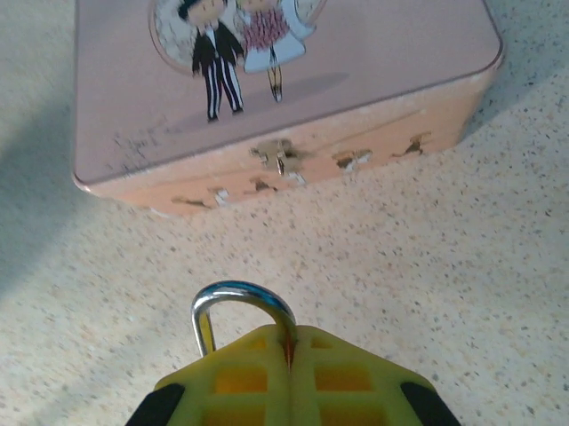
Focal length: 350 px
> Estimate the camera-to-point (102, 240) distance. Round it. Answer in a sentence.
Seen from the camera, point (102, 240) lies at a depth of 29 centimetres.
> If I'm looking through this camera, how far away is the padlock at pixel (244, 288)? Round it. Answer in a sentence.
The range from the camera to the padlock at pixel (244, 288) is 8 centimetres.
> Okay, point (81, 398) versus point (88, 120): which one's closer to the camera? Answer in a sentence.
Of point (81, 398) and point (88, 120), nearest the camera position is point (88, 120).
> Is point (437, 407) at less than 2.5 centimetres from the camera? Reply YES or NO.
NO
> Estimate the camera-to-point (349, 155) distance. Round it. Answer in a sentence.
The range from the camera to point (349, 155) is 22 centimetres.
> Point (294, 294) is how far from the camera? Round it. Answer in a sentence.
Measured from the camera, point (294, 294) is 24 centimetres away.
